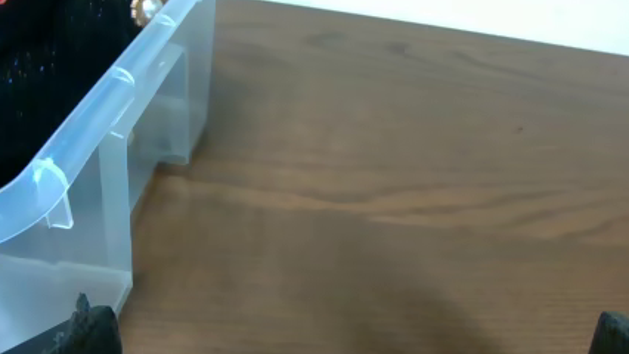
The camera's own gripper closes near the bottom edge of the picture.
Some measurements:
left or right for the container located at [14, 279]
Left.
how far in front of the tool tip is the container, along the approach
2.9 inches.
